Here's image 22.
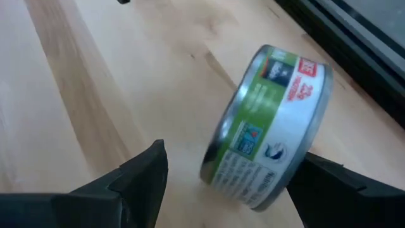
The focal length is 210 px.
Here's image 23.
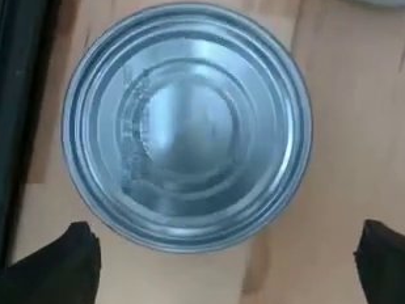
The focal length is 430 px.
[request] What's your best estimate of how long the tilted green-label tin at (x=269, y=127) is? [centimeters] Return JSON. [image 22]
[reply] {"result_cm": 7.2}
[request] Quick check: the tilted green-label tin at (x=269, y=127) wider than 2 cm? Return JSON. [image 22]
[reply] {"result": true}
